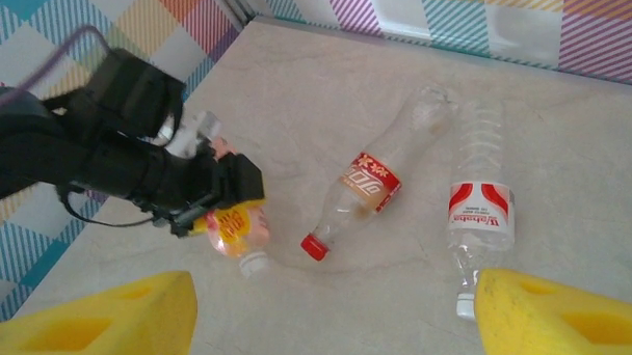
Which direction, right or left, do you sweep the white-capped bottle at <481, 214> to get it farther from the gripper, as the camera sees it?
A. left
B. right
B

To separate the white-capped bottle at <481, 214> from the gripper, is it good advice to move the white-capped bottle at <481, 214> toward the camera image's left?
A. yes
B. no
B

